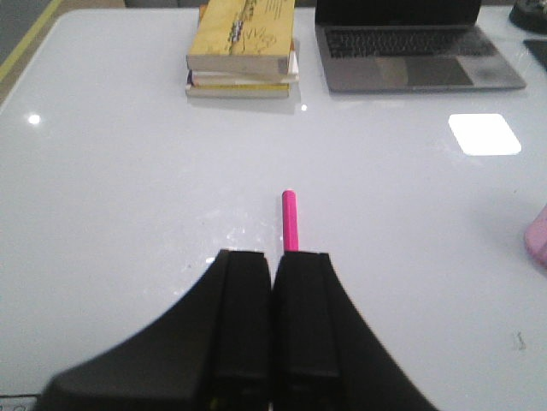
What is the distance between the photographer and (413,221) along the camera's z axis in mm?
467

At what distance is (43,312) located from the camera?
1.271ft

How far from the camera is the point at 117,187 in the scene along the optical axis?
49.4 cm

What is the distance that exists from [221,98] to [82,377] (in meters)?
0.575

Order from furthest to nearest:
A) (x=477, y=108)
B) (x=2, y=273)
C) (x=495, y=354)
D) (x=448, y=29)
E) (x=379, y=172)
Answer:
1. (x=448, y=29)
2. (x=477, y=108)
3. (x=379, y=172)
4. (x=2, y=273)
5. (x=495, y=354)

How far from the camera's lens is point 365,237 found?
451 millimetres

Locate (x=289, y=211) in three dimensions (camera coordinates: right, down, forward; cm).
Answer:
(1.6, 2.8, 45.3)

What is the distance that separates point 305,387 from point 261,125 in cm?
51.7

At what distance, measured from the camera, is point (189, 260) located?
0.427 meters

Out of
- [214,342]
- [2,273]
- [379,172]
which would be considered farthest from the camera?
[379,172]

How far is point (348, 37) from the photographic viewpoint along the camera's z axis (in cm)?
72.4

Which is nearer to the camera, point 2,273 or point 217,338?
point 217,338

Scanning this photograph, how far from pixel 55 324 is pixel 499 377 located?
389 millimetres

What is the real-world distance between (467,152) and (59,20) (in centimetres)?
72.4

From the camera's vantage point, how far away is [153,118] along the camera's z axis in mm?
581

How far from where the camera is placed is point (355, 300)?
1.315 ft

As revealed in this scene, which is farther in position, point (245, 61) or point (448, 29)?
point (448, 29)

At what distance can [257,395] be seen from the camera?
72mm

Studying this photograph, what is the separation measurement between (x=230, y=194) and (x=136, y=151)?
0.475ft

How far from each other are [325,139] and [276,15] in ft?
0.751

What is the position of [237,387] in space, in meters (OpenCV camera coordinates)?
(-0.006, 0.034, 0.072)

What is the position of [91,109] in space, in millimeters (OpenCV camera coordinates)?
(-256, -108, 593)

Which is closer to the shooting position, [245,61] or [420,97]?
[245,61]
